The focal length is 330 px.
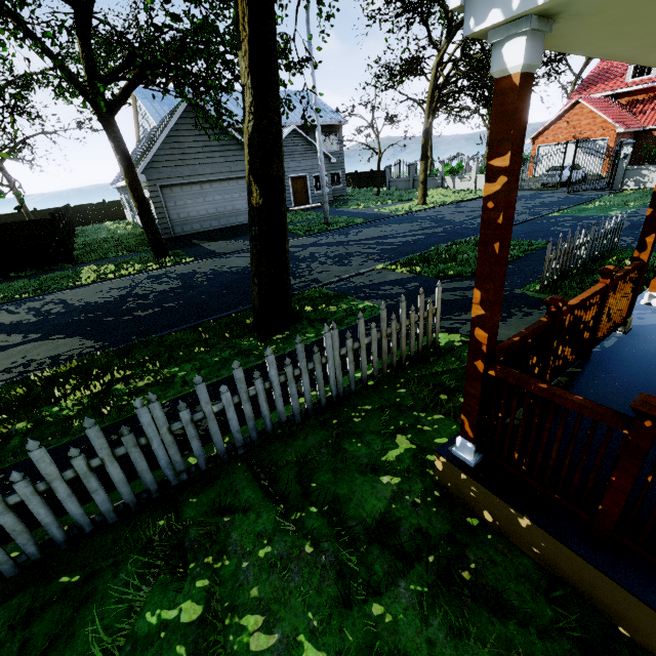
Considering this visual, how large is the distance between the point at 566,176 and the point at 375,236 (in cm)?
1821

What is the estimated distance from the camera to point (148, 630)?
222cm

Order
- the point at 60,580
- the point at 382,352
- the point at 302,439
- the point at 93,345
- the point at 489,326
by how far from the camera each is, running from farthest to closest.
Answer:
the point at 93,345 > the point at 382,352 > the point at 302,439 > the point at 60,580 > the point at 489,326

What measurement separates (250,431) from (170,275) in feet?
32.9

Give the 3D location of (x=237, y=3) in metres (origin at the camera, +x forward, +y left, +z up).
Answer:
(4.65, 1.29, 4.60)

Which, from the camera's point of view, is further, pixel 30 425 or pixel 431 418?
pixel 30 425

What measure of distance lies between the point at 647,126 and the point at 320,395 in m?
36.9

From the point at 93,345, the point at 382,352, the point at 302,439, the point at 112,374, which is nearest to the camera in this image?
the point at 302,439

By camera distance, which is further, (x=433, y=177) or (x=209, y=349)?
(x=433, y=177)

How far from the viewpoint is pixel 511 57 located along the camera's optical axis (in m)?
1.56

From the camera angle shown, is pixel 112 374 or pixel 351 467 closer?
pixel 351 467

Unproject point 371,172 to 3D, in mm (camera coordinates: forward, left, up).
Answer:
(35656, -4736, 16881)

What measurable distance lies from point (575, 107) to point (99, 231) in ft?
121

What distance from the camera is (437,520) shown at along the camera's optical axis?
2680 mm

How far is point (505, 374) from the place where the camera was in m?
2.20

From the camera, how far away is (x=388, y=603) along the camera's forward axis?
2.21 metres

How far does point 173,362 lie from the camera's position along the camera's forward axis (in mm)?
5770

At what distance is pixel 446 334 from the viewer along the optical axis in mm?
5633

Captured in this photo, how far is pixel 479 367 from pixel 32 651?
360cm

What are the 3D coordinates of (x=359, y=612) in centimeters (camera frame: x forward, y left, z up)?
(218, -21, -189)

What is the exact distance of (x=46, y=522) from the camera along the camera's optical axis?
2.73 m

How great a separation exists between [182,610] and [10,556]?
1609mm

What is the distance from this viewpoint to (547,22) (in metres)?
1.51
